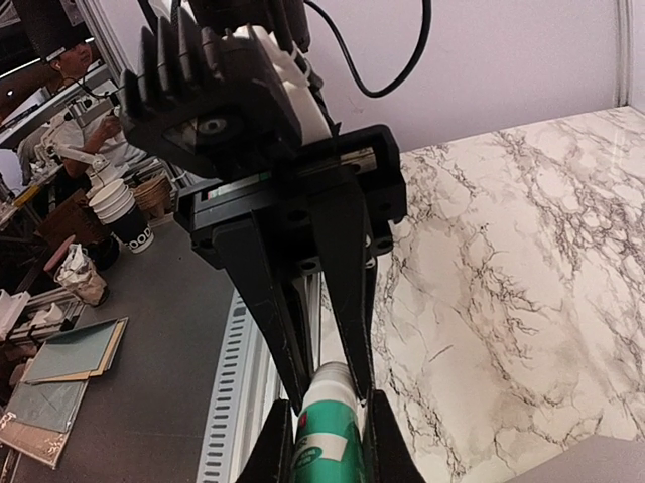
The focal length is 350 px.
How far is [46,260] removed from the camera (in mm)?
2441

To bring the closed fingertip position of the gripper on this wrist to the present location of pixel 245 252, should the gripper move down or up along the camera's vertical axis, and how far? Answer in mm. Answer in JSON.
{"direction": "up", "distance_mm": 47}

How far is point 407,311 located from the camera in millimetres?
357

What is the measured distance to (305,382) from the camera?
0.418 feet

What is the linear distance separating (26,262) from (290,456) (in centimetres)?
356.6

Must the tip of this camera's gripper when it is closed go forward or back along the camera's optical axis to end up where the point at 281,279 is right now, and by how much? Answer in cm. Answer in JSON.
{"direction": "forward", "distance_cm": 5.5}

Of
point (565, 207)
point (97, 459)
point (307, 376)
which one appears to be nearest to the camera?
point (307, 376)

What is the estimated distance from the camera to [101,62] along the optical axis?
0.638m

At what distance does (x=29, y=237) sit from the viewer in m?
2.455

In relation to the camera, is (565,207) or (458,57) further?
(458,57)

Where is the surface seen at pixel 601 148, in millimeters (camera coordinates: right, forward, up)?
(487, 436, 154)

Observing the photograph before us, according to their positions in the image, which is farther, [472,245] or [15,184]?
[15,184]

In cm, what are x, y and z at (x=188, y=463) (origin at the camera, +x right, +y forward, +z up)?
(-13.0, 29.3, -23.3)

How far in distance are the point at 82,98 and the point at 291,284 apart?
84.8 cm

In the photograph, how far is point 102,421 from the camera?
0.362 m

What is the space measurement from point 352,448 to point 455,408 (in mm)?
234

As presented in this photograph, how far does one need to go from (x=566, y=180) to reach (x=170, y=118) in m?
0.534

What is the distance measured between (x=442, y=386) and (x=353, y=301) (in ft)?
0.722

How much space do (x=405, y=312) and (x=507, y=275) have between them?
123mm

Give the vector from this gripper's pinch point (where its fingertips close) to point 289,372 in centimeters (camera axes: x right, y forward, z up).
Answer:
(-1.0, 2.6, 0.3)

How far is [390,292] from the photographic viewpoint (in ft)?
1.263

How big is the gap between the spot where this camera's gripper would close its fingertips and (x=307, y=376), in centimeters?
3.7

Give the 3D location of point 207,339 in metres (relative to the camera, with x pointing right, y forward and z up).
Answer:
(-0.138, 0.422, -0.130)

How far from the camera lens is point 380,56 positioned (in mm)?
560

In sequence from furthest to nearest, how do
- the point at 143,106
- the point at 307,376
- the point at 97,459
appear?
the point at 97,459
the point at 307,376
the point at 143,106

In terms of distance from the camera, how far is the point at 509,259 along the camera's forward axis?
356 millimetres
